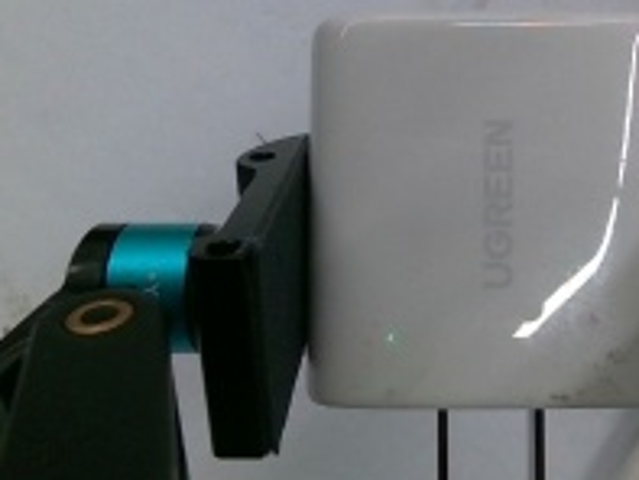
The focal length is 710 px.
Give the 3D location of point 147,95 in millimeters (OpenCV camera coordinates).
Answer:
(-51, -44, 219)

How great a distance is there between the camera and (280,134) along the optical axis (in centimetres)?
21.2

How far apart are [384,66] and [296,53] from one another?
0.132m

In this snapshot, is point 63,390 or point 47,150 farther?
point 47,150

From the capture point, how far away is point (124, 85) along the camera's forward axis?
220 mm

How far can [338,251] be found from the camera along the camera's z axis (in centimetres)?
9.5

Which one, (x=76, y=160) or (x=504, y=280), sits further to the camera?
(x=76, y=160)

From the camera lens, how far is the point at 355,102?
3.68 inches

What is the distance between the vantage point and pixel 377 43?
0.302ft

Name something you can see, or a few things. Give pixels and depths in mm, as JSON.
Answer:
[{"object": "white UGREEN charger", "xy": [491, 209], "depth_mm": 90}]

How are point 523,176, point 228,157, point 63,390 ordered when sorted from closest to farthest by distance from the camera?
point 63,390 < point 523,176 < point 228,157

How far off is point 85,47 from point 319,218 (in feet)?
0.515

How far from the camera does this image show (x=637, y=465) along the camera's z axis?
170mm

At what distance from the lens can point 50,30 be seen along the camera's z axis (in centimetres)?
22.7

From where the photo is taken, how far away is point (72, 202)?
21.3 cm

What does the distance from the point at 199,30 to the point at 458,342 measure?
16.2 centimetres

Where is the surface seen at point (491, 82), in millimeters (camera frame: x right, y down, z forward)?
(23, -21, 90)

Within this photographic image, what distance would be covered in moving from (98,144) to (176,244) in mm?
139
